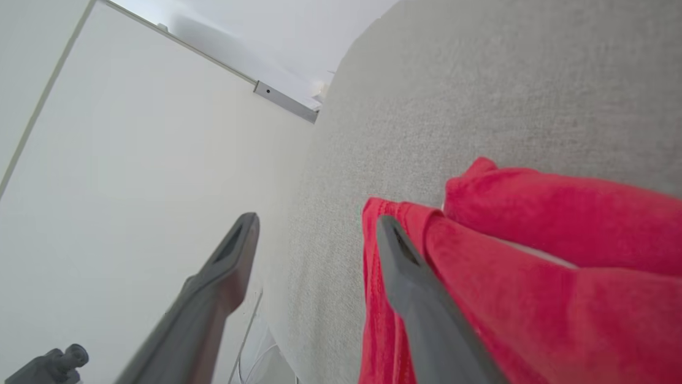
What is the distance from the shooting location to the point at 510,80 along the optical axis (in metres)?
0.18

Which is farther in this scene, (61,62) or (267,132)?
(267,132)

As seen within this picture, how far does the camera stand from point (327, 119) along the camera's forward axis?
409 millimetres

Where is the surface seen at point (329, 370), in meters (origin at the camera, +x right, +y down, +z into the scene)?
(-0.009, 0.137, 0.238)

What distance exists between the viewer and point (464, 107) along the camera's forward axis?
0.650 feet

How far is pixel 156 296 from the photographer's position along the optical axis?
858mm

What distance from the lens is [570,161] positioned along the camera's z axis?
0.450 ft

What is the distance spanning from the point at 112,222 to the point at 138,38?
0.52m

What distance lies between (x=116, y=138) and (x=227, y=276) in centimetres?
93.1

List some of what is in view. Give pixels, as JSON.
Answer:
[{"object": "red cloth", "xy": [573, 279]}]

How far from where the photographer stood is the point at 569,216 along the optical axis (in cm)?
10.5

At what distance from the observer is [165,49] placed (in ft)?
2.69

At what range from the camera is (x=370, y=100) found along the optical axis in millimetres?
310

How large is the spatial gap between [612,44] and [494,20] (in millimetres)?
87

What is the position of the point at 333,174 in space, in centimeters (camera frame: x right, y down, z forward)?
(-0.7, -1.9, 32.4)

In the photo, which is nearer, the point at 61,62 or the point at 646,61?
the point at 646,61

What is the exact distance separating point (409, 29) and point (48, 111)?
0.90 meters

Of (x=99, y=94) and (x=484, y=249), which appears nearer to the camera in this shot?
(x=484, y=249)
